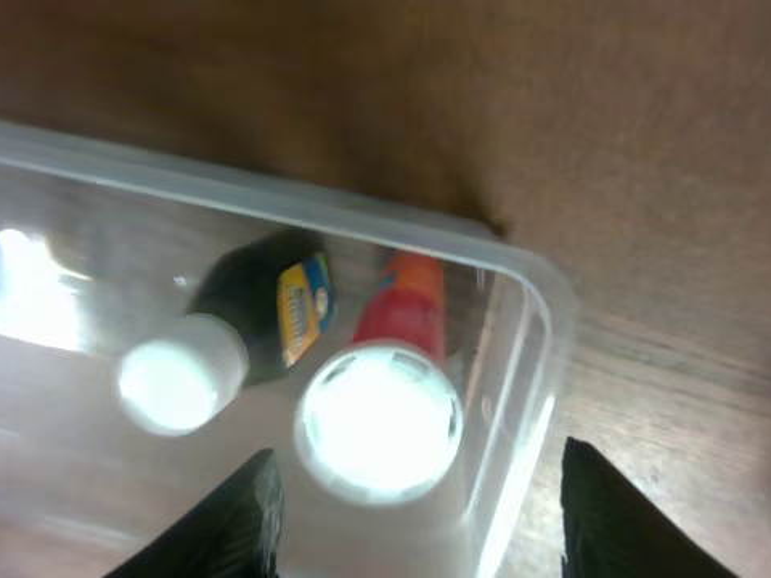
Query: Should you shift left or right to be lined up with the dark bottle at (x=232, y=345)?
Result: Left.
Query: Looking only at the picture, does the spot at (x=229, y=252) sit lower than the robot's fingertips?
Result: No.
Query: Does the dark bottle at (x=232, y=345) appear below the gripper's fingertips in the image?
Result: No.
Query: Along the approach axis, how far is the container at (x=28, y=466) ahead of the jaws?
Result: Approximately 16.6 centimetres.
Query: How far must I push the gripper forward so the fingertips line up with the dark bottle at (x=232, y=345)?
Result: Approximately 6.3 centimetres.
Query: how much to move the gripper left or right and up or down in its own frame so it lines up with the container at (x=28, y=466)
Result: Left 22.7 centimetres, down 15.8 centimetres.
